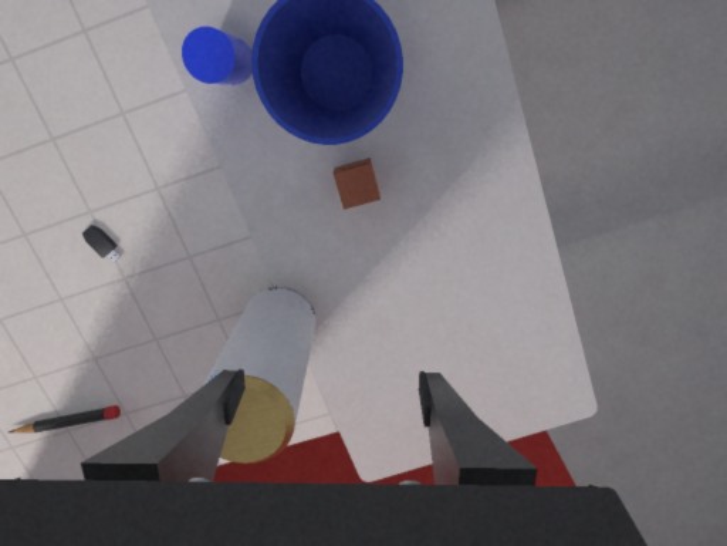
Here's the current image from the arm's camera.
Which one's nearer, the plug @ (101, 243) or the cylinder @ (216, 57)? the cylinder
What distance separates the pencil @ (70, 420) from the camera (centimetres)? 40.8cm
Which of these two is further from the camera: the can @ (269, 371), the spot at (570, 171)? the spot at (570, 171)
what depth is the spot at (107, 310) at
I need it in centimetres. 38.8cm
